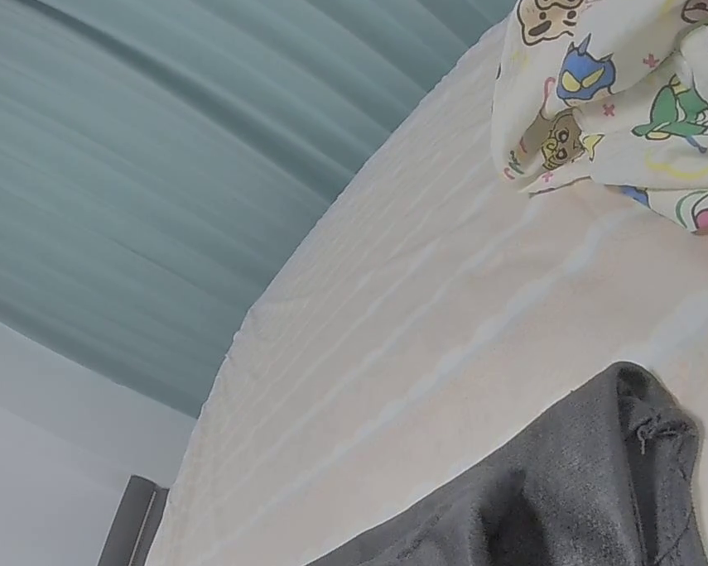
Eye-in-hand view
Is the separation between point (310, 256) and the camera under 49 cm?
no
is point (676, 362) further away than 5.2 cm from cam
yes
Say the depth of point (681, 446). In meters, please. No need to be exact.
0.09 m.
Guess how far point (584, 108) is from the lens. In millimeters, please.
221 mm.
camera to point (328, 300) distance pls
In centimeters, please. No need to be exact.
59 cm.
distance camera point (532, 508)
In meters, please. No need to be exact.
Depth: 0.12 m.
